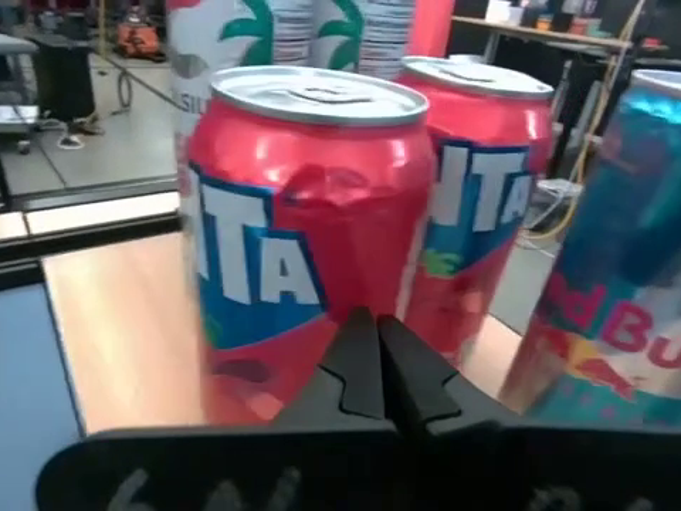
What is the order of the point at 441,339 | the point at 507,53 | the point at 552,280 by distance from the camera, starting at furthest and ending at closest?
1. the point at 507,53
2. the point at 441,339
3. the point at 552,280

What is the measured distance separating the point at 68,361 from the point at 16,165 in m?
3.14

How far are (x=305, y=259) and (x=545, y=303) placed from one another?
0.240ft

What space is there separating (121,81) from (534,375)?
14.524ft

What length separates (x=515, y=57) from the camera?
12.297ft

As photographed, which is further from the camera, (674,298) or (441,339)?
(441,339)

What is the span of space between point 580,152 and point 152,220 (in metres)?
3.04

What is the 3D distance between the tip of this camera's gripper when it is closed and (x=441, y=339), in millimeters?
89

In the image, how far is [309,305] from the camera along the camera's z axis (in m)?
0.12

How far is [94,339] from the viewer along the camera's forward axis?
198 mm

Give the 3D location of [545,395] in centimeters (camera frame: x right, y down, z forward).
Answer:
(6.1, 4.1, 13.7)

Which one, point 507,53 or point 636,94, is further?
point 507,53

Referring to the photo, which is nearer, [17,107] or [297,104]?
[297,104]

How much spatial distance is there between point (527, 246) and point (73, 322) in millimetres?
2511

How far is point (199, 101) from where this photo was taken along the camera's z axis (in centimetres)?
17.5

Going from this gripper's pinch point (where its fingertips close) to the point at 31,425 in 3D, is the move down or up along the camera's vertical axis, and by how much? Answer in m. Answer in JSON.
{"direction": "down", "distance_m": 0.104}

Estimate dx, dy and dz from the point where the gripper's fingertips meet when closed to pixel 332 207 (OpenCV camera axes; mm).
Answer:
(-10, -30, -5)

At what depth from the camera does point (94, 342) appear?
19.7 centimetres

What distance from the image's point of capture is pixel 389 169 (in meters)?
0.11

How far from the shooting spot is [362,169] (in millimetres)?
104

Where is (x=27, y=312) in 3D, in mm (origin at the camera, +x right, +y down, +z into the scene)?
(-300, 55, 429)

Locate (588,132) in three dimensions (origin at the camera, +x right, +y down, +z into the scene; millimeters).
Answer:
(1579, -783, 2957)

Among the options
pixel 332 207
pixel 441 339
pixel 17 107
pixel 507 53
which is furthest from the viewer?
pixel 507 53

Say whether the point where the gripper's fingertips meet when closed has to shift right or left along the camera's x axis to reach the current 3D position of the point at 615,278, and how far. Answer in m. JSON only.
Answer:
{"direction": "right", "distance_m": 0.058}

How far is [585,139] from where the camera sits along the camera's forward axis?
9.682 feet

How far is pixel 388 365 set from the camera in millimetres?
83
